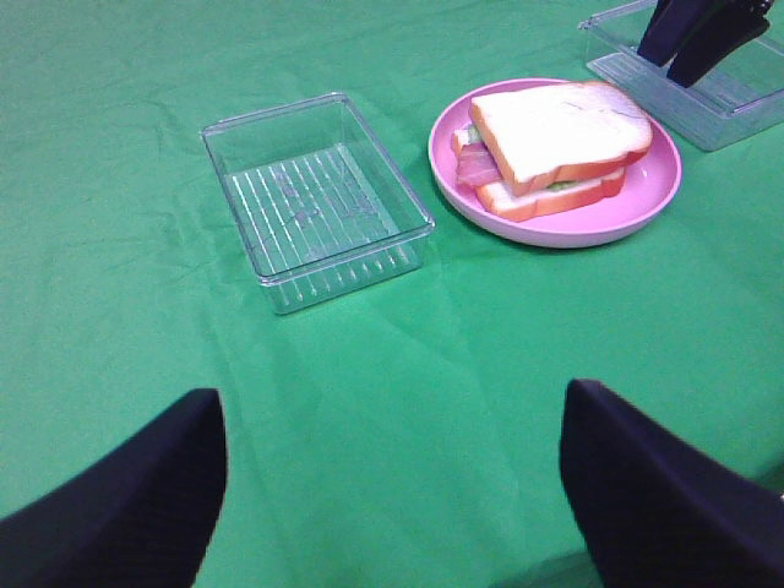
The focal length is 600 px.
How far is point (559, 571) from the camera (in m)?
0.330
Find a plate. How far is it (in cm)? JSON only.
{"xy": [605, 221], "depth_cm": 50.0}
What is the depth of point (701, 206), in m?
0.516
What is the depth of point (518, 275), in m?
0.468
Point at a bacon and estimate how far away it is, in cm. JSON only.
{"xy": [478, 170], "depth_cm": 51.0}
